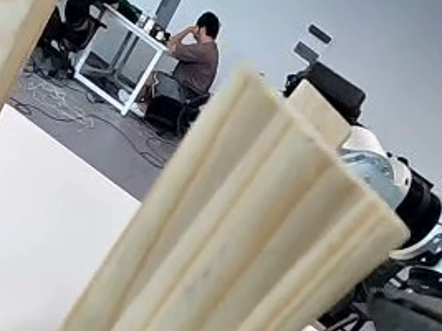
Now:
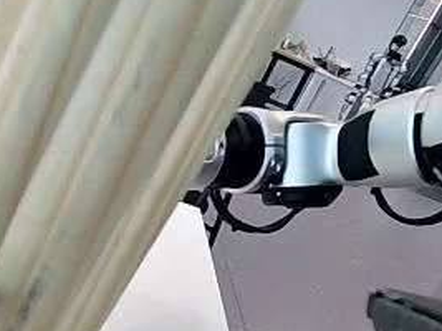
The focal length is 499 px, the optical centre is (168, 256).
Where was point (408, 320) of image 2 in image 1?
on the gripper
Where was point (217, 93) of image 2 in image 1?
moved
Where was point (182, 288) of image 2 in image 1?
out of view
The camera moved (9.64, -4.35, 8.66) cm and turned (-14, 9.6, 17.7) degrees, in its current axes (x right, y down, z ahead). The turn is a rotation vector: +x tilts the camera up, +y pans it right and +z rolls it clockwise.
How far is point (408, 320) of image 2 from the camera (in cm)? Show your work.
Same point in image 1: it moves with the camera, so can't triangulate
Depth by eye ≈ 8.5 cm
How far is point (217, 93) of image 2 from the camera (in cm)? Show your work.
Same point in image 1: it moved, so can't triangulate
Depth by eye ≈ 10.9 cm
